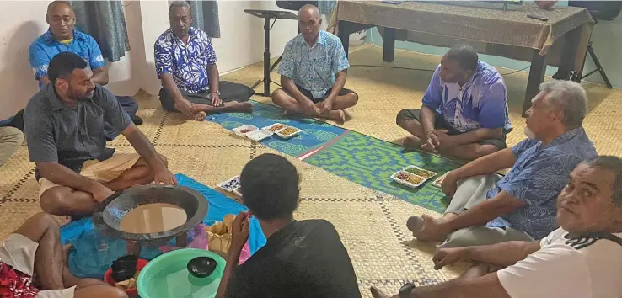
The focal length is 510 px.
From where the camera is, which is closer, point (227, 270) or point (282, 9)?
point (227, 270)

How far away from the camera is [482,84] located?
10.0 ft

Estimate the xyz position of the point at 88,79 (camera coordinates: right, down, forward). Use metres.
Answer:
(-0.98, -0.31, 2.28)

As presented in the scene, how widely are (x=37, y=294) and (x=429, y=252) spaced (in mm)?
1578

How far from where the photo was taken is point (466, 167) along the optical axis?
8.75ft

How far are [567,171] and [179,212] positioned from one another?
1.58 metres

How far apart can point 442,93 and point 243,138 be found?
1365 millimetres

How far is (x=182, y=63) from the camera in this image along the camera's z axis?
403 centimetres

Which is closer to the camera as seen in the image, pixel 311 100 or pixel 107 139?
pixel 107 139

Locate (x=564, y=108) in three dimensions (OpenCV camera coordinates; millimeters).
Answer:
(1012, -163, 2059)

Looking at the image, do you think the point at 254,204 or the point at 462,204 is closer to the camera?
the point at 254,204

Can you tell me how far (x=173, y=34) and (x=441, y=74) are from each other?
2.09 m

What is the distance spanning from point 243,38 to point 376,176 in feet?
9.07

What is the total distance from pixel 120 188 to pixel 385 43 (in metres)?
3.88

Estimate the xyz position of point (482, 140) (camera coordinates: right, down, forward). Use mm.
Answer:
(1056, -54, 3170)

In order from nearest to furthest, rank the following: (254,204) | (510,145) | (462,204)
(254,204) < (462,204) < (510,145)

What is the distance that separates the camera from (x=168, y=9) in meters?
4.35

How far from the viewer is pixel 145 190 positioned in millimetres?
2227

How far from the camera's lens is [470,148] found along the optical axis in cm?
318

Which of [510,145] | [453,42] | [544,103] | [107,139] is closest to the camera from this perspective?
[544,103]

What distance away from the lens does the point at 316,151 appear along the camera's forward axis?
3395 mm

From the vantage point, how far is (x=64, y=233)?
2.32 meters

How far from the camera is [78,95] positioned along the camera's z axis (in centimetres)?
229
